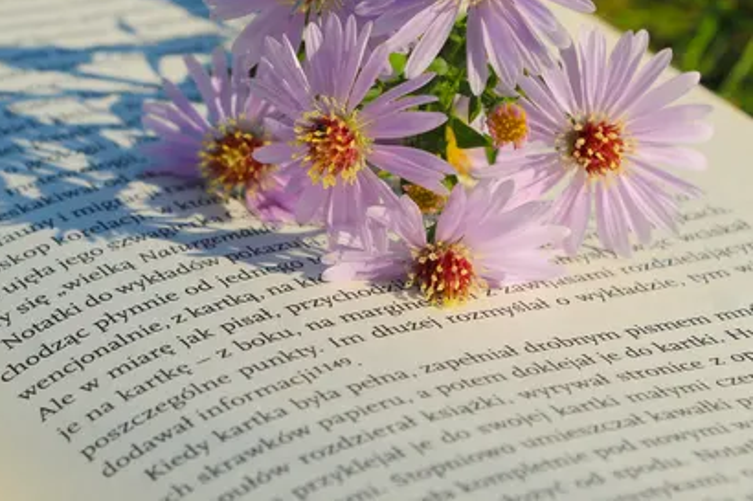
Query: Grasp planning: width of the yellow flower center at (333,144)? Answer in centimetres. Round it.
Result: 1
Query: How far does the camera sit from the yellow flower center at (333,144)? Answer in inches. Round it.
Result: 12
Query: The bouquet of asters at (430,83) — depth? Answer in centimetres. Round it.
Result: 31
